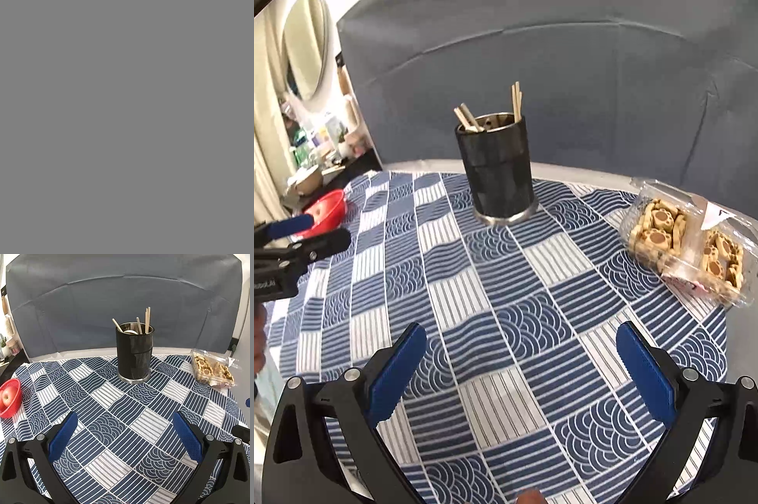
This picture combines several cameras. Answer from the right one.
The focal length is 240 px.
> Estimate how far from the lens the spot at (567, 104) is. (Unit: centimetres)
37.3 cm
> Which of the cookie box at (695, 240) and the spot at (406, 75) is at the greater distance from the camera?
The spot at (406, 75)
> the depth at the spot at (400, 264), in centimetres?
36.8 cm
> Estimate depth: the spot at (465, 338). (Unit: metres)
0.265 m
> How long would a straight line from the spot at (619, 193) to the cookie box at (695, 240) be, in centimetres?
18.1 cm
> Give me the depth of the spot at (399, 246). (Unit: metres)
0.399 m
